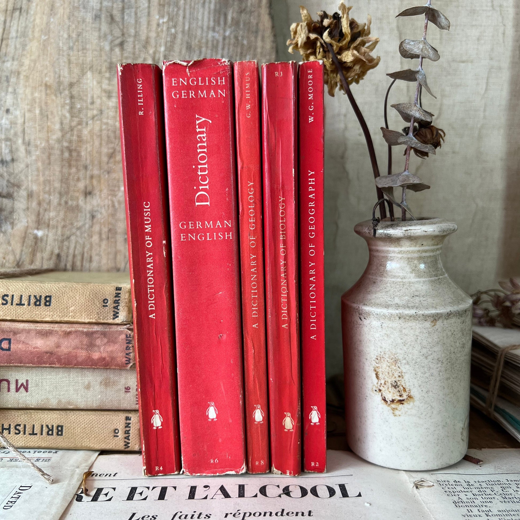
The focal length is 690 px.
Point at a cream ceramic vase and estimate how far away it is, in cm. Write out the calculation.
Location: (407, 349)
Edges: (403, 222), (410, 468)
Apparent size = √((410 - 403)² + (468 - 222)²) = 246 px
True size ≈ 11.2 cm
Depth = focal length × true size / apparent size = 690 × 11.2 / 246 = 31.4 cm
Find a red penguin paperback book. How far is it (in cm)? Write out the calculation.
Location: (206, 264)
Edges: (197, 62), (216, 473)
Apparent size = √((216 - 197)² + (473 - 62)²) = 411 px
True size ≈ 18.2 cm
Depth = focal length × true size / apparent size = 690 × 18.2 / 411 = 30.6 cm
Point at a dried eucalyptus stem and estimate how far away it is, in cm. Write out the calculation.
Location: (413, 118)
Edges: (402, 220), (428, 0)
Apparent size = √((428 - 402)² + (220 - 0)²) = 222 px
True size ≈ 10.2 cm
Depth = focal length × true size / apparent size = 690 × 10.2 / 222 = 31.7 cm
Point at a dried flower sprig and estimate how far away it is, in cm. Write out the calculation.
Location: (341, 43)
Edges: (293, 23), (373, 68)
Apparent size = √((373 - 293)² + (68 - 23)²) = 92 px
True size ≈ 4.2 cm
Depth = focal length × true size / apparent size = 690 × 4.2 / 92 = 31.5 cm
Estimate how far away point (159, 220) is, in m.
0.304
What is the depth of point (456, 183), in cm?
40.7
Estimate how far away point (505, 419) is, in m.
0.348
